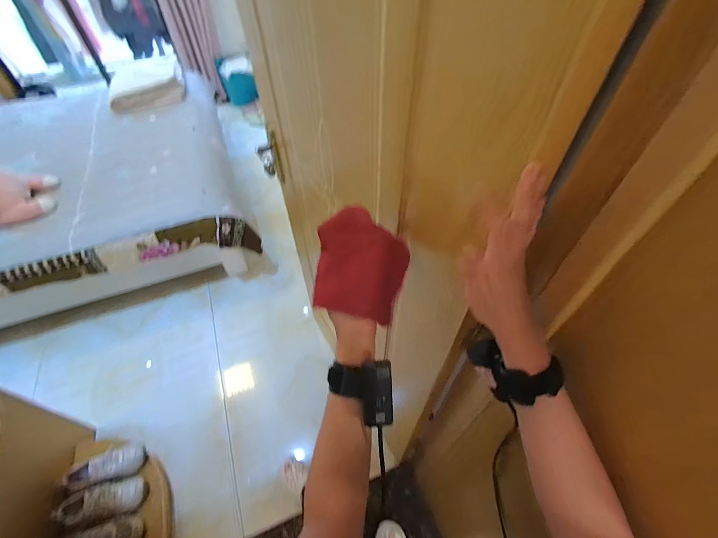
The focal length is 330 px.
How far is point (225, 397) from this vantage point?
51.47 inches

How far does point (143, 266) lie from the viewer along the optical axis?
1.508 m

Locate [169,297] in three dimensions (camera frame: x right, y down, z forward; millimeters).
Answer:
(-1019, 153, 1754)

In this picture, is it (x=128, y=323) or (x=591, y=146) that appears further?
(x=128, y=323)

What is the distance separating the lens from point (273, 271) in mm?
1785

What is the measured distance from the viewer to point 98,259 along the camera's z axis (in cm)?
135.2

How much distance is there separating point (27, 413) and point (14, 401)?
0.221 ft

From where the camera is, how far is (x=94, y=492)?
0.972 metres

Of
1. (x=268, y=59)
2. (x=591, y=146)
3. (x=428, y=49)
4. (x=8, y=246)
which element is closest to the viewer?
(x=591, y=146)

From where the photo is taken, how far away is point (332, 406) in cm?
38.0

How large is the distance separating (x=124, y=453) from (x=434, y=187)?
1.308 m

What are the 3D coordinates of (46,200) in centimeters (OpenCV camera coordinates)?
(-137.1, -30.2, 143.0)

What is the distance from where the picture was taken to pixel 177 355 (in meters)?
1.606

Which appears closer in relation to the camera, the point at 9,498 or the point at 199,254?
the point at 9,498

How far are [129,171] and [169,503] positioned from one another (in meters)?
1.484

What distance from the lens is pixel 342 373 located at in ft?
1.287

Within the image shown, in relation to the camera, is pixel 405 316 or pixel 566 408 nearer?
pixel 566 408

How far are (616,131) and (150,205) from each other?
5.848 feet

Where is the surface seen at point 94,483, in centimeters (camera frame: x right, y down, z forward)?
(-79.9, 64.8, 98.5)

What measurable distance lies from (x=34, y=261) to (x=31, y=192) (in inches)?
17.97

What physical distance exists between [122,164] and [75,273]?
24.36 inches

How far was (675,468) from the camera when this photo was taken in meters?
0.269

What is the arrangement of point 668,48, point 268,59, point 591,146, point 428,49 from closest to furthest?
point 668,48 → point 591,146 → point 428,49 → point 268,59
